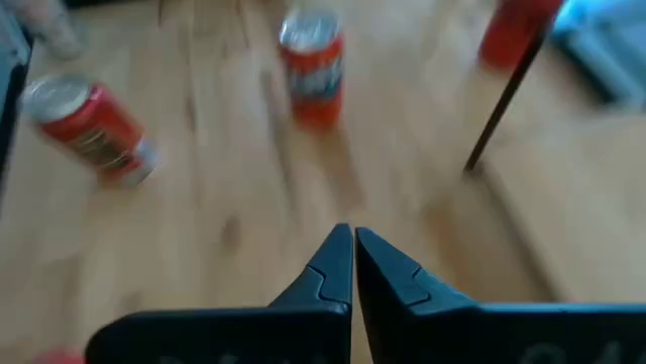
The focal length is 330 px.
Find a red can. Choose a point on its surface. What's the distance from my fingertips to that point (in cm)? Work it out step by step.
Where the fingertips would meet: at (361, 238), depth ~ 10.9 cm
Red can: at (73, 107), depth ~ 27.0 cm
Forward = object depth - fingertip depth = 27.0 - 10.9 = 16.1 cm
Right of the fingertips ~ -22.4 cm
Down from the fingertips ~ -8.1 cm
Total distance = sqrt(forward**2 + right**2 + down**2) = sqrt(16.1**2 + (-22.4)**2 + (-8.1)**2) = 28.8 cm
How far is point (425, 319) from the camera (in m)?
0.051
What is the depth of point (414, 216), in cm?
35.2
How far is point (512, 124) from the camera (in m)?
0.403
